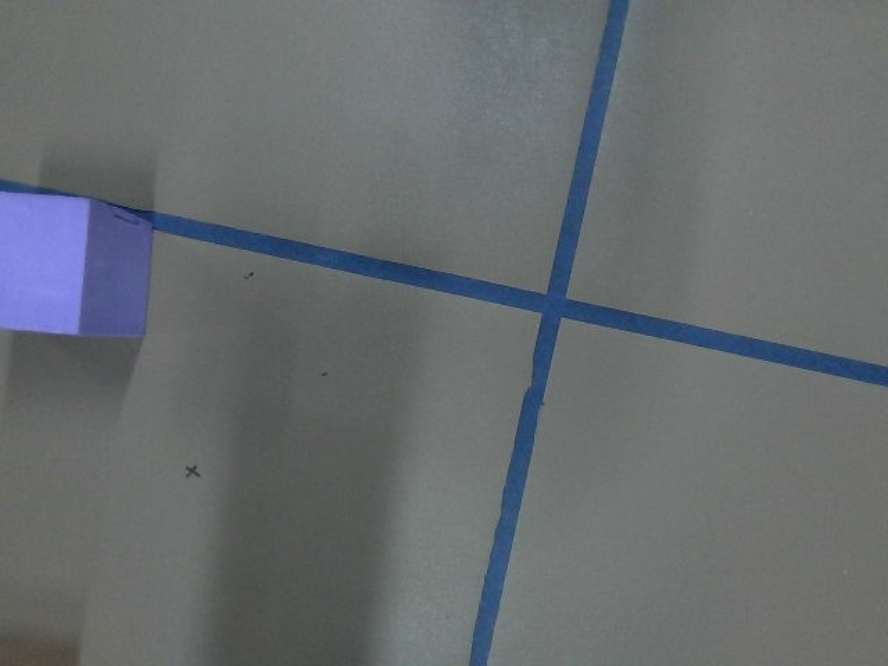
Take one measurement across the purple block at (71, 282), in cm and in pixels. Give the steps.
Actual span ≈ 5.9 cm
Edge pixels: (68, 334), (77, 198)
Apparent span = √((77 - 68)² + (334 - 198)²) = 136 px
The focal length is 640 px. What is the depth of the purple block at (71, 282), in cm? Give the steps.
Depth = focal length × actual span / apparent span = 640 × 5.9 / 136 = 27.8 cm
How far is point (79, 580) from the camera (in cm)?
33.4
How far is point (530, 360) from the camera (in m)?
0.334
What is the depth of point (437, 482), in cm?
33.4
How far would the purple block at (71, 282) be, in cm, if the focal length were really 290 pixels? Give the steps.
Depth = focal length × actual span / apparent span = 290 × 5.9 / 136 = 12.6 cm
